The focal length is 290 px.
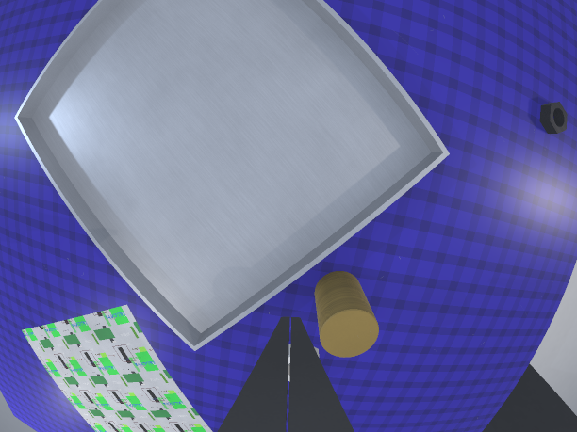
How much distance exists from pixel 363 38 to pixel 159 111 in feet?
0.505

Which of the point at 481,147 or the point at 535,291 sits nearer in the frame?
the point at 481,147

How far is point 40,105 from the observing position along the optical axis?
0.186 metres

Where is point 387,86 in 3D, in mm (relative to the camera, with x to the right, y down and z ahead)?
(65, -86, 174)

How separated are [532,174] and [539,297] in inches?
5.18

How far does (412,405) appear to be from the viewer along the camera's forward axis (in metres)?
0.246

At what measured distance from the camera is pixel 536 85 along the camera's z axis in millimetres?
175

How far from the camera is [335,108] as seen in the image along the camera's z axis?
186mm

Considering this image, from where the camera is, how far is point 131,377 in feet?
0.811

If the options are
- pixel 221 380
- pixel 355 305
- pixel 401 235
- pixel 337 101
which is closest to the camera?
pixel 355 305

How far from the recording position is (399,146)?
190 millimetres

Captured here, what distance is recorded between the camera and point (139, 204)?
20.4cm

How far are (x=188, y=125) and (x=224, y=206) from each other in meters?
0.063

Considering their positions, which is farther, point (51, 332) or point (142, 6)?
point (51, 332)

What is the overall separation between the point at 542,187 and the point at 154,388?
1.392 ft

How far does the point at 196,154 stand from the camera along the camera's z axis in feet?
0.640

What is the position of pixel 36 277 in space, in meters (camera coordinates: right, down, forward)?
(-0.267, 0.065, 0.227)
